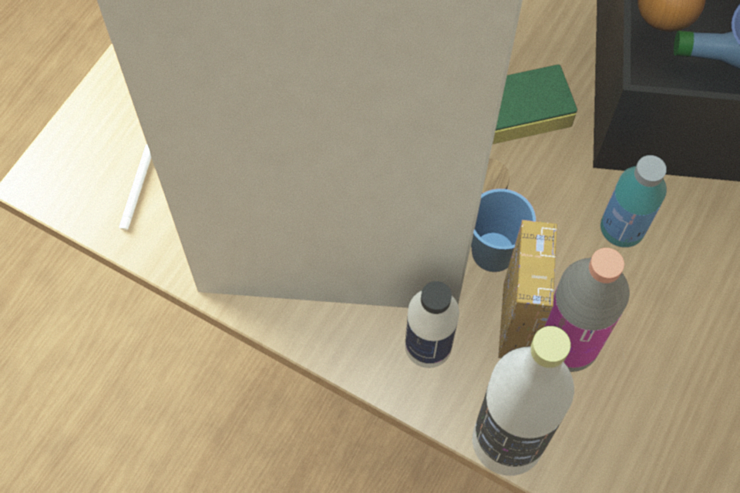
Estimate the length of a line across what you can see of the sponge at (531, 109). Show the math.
Real span ≈ 7.6 cm
Edge pixels: (523, 72), (537, 134)
Apparent span = √((537 - 523)² + (134 - 72)²) = 64 px
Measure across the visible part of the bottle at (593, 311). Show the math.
Real span ≈ 6.6 cm
Edge pixels: (556, 289), (615, 324)
Apparent span = √((615 - 556)² + (324 - 289)²) = 69 px
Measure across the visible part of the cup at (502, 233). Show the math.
Real span ≈ 9.4 cm
Edge pixels: (495, 271), (511, 191)
Apparent span = √((511 - 495)² + (271 - 191)²) = 82 px
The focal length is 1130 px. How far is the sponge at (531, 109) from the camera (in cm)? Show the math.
Distance from the camera = focal length · real span / apparent span = 1130 · 7.6 / 64 = 134.2 cm
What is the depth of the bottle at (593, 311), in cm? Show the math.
Distance from the camera = focal length · real span / apparent span = 1130 · 6.6 / 69 = 108.1 cm
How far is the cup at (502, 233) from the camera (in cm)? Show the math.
Distance from the camera = focal length · real span / apparent span = 1130 · 9.4 / 82 = 129.5 cm
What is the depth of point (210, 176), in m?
1.01
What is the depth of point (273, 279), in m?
1.21
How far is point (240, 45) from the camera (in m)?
0.82
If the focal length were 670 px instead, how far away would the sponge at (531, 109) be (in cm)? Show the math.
Distance from the camera = focal length · real span / apparent span = 670 · 7.6 / 64 = 79.6 cm
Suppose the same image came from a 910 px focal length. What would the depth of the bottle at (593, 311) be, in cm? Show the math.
Distance from the camera = focal length · real span / apparent span = 910 · 6.6 / 69 = 87.0 cm
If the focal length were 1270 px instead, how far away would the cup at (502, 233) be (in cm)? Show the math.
Distance from the camera = focal length · real span / apparent span = 1270 · 9.4 / 82 = 145.6 cm
